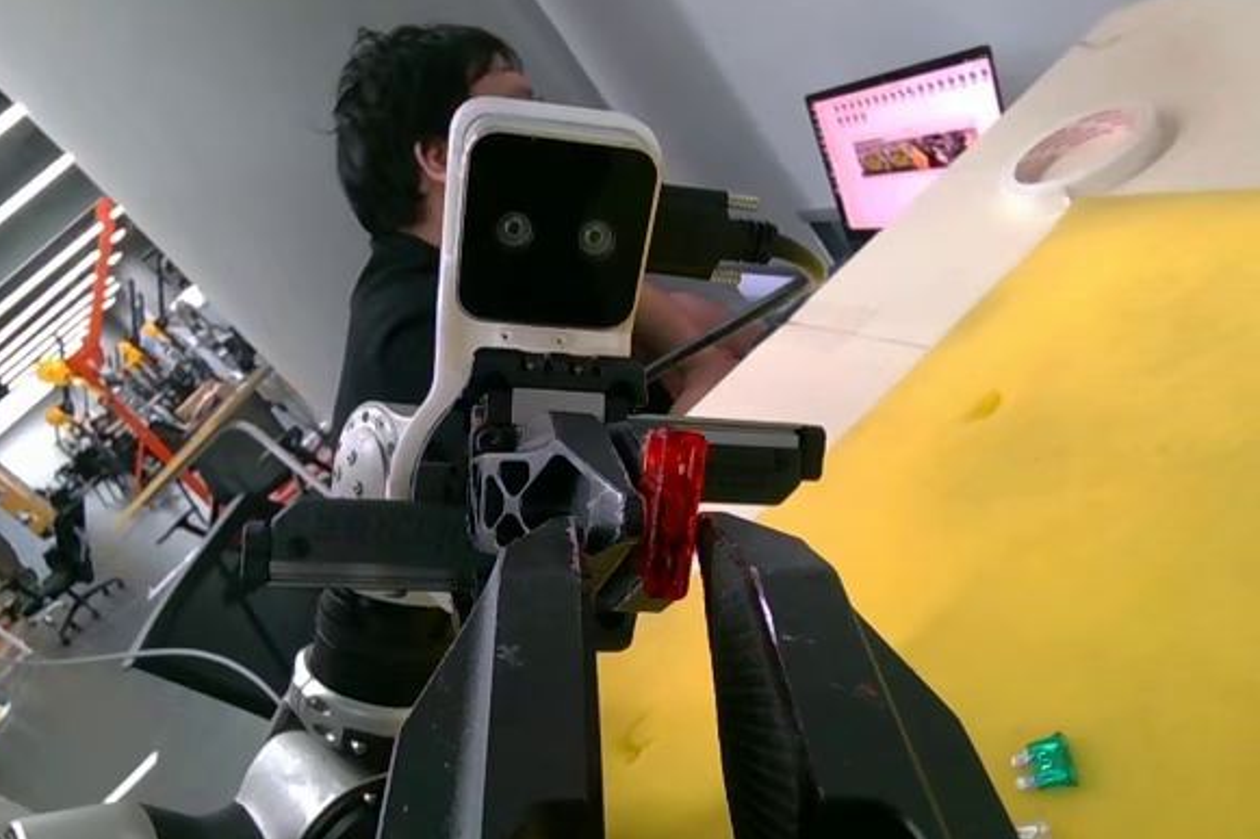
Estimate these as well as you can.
### The gripper is over the blue fuse at (1046, 762) and must go to the red fuse at (675, 454). Which way across the image should it move, left or right?
left

### With only the camera's flash as light, would the blue fuse at (1046, 762) receive more flash light than the red fuse at (675, 454)?
no

### To keep the blue fuse at (1046, 762) from colliding with the red fuse at (675, 454), which sideways direction in the image should it not be moved, left or right?
left

